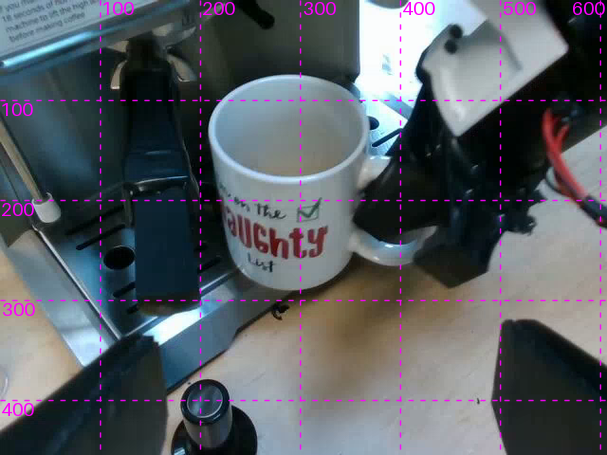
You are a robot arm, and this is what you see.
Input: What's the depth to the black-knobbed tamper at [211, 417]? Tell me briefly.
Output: Maybe 28.8cm.
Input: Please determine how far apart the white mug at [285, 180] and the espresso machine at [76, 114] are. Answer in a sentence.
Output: It comes to 15.5cm.
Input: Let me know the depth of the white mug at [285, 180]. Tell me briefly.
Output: 26.4cm or so.
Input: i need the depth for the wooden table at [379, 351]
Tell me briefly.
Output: Depth: 39.4cm.
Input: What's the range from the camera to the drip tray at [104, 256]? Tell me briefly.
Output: Around 36.4cm.
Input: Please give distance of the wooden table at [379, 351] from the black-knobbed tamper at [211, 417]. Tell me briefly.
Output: Straight line: 14.5cm.
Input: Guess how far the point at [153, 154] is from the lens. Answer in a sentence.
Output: The camera is 21.9cm from the point at [153, 154].
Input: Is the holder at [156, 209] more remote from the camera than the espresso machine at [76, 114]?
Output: No.
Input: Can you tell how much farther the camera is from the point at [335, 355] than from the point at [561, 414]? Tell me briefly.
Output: Around 29.7cm, I think.
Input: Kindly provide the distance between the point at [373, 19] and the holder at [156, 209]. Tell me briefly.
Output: About 54.6cm.
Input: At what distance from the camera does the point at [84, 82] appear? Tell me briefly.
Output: About 33.2cm from the camera.
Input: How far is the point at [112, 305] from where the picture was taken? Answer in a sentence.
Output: I'd say 34.1cm.
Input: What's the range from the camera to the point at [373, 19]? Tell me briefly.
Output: Roughly 67.7cm from the viewpoint.
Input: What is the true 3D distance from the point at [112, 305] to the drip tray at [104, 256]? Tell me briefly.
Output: Somewhere around 3.9cm.
